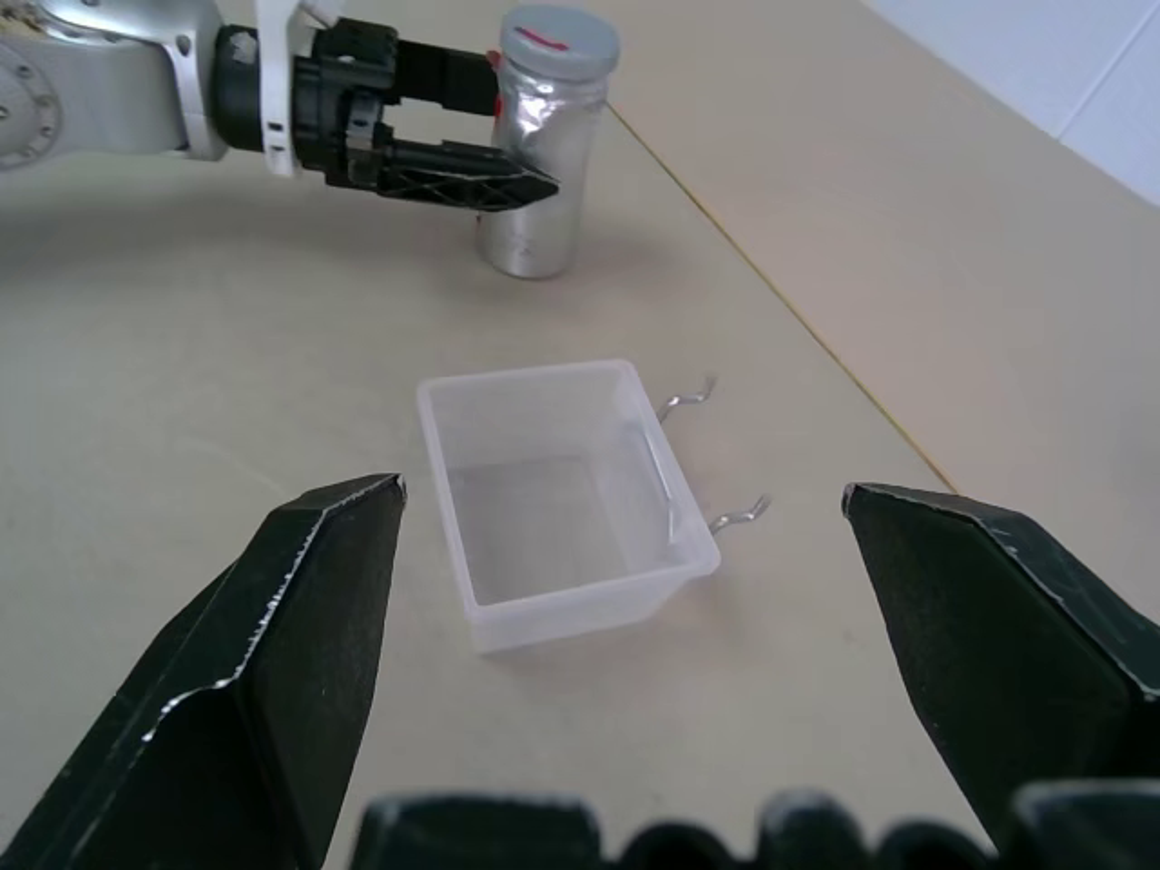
Ranking the box and the jar by distance from the camera, which comes out farther? Use a full sentence.
Answer: Between the box and the jar, the object deeper in the scene is the jar.
Width of the box please. Use a full sentence.
Answer: Side to side, the width of the box is about 0.080 meters.
Estimate the distance that separates the box and the jar. Use a full sentence.
Answer: In the real scene, the box and the jar are separated by 0.151 meters, point to point.
